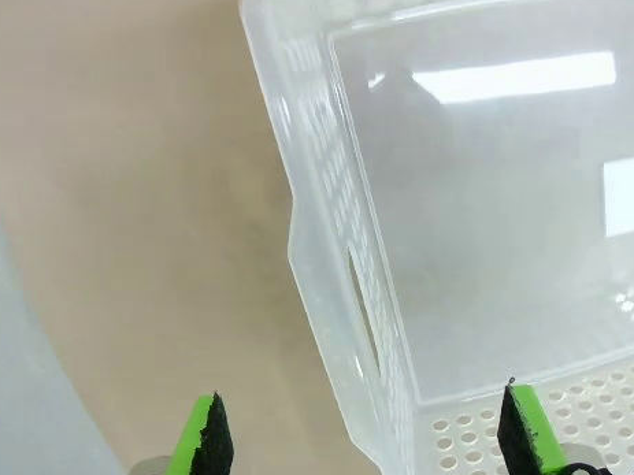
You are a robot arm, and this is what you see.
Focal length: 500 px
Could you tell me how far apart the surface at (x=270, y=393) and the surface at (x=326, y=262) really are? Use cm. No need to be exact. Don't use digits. Thirteen centimetres
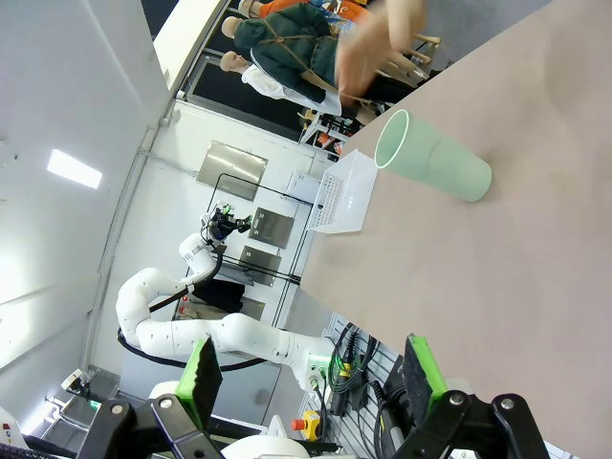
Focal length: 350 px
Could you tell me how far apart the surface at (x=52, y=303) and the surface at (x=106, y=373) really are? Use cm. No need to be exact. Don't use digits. One hundred seventy-seven centimetres
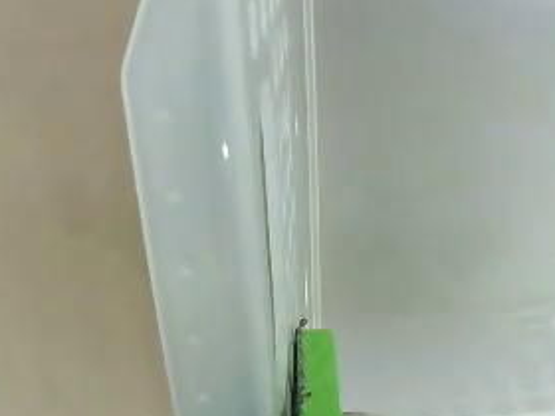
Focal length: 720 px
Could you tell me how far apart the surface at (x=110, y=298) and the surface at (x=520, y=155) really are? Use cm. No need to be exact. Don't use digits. Twelve centimetres
